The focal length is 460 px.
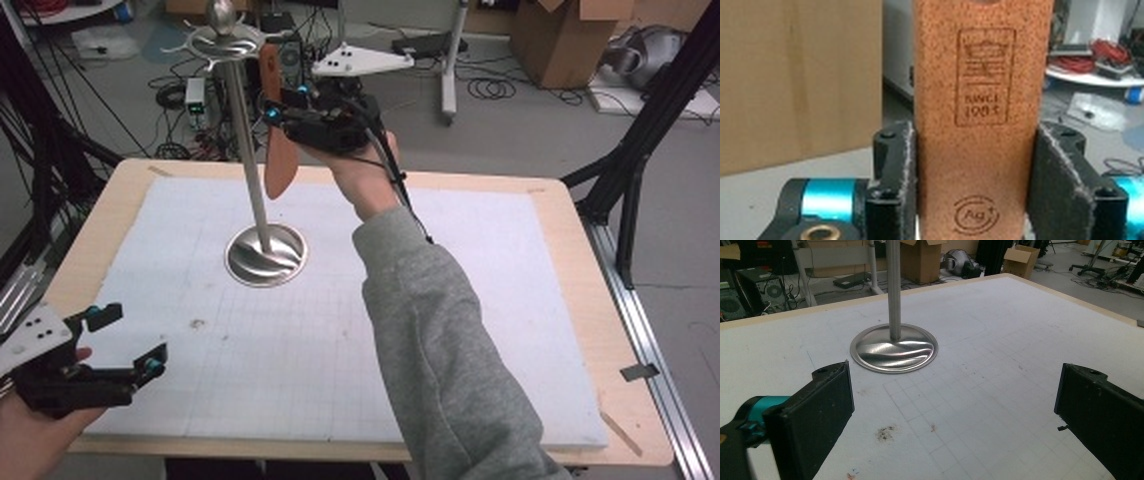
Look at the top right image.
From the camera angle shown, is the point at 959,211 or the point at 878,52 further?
the point at 878,52

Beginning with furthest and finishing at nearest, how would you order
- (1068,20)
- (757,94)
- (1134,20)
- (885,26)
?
1. (1134,20)
2. (1068,20)
3. (885,26)
4. (757,94)

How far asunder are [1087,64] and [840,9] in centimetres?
158.9

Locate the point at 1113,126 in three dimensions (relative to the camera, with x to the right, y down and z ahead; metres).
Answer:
(0.935, 0.035, 2.400)

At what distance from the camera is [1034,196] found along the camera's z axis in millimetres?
98

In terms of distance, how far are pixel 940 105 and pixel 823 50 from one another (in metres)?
1.77

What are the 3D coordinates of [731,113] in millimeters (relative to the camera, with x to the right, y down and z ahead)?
(-746, -23, 1717)

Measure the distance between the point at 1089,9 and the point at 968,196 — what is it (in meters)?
2.91

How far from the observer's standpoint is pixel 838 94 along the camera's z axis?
1.89 meters

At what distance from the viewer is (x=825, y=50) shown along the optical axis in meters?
1.79

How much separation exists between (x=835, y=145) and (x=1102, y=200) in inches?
77.31

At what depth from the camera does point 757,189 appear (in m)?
1.71

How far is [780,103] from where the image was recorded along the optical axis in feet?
5.87

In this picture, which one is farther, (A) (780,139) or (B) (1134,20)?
(B) (1134,20)

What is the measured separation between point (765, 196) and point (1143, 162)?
1.61 m

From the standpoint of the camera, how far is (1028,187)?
0.10 m

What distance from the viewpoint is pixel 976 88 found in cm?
9.1

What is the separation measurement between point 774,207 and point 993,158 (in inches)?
65.74

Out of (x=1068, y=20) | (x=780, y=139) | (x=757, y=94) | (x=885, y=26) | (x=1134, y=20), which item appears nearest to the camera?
(x=757, y=94)

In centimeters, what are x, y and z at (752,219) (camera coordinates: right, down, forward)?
(-61.3, 34.4, 156.2)

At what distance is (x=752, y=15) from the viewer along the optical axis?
1.62m

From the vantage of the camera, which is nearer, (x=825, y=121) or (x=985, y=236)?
(x=985, y=236)

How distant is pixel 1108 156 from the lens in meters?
2.12
